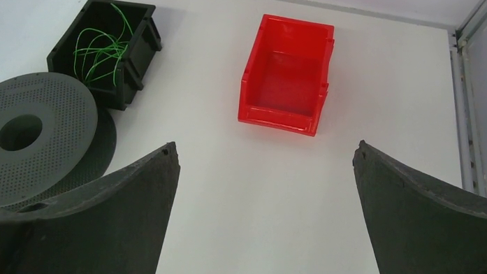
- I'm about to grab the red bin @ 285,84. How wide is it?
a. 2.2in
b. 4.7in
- b
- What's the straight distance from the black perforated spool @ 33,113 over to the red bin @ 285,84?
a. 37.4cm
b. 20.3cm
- a
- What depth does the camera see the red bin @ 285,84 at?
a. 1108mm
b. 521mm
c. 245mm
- b
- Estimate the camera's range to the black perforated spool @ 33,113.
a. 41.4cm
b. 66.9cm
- a
